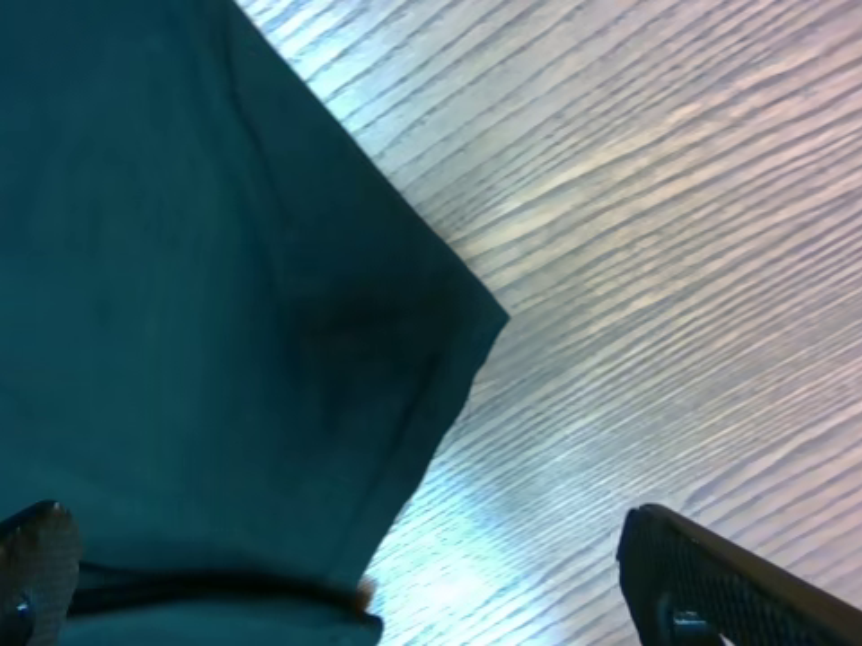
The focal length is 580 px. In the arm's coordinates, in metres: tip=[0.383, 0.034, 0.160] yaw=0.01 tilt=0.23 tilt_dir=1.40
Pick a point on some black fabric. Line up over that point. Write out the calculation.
Black fabric: pixel (133, 316)
Where the gripper would land: (332, 322)
Gap right in the picture ≈ -0.089 m
Gap up in the picture ≈ 0.003 m
Picture right, in the arm's axes = (cos(yaw), sin(yaw)) = (cos(0.01), sin(0.01)) = (1.000, 0.010)
Picture up, in the arm's axes = (-sin(yaw), cos(yaw)) = (-0.010, 1.000)
Move = gap right · picture right + gap up · picture up = -0.089 · (1.000, 0.010) + 0.003 · (-0.010, 1.000) = (-0.089, 0.002) m
Target = tip + move = (0.383, 0.034) + (-0.089, 0.002) = (0.294, 0.036) m
Distance to move = √((-0.089)² + 0.002²) = 0.089 m
Lined up before the move (within 0.02 m)? 0.089 ≥ 0.02, so no
